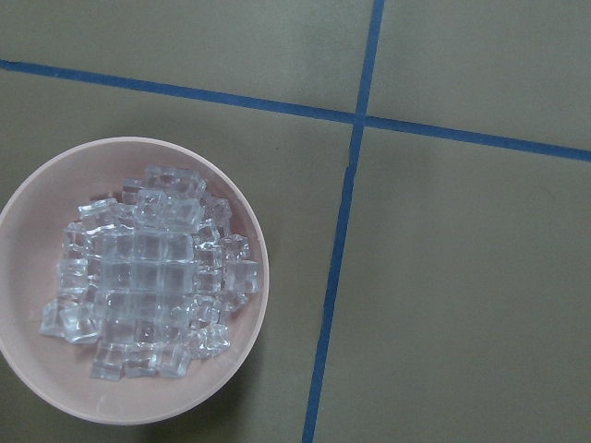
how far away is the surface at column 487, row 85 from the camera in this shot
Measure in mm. Its depth is about 401 millimeters.
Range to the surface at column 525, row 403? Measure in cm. It's about 38.8 centimeters away.
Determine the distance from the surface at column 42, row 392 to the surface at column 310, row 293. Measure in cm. About 22.0 centimeters.
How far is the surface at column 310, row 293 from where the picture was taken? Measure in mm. I'd estimate 394 millimeters.
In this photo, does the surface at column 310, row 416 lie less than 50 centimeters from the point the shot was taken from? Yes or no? yes
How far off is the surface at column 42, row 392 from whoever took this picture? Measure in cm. The depth is 29.6 centimeters.
